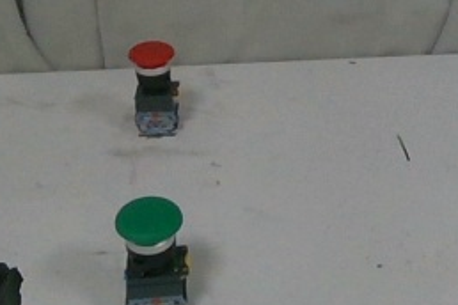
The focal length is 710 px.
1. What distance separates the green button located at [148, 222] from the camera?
~15.6 inches
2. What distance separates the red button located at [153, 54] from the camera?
~23.0 inches
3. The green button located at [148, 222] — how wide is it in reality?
~1.5 inches
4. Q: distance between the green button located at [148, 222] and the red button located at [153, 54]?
~8.5 inches
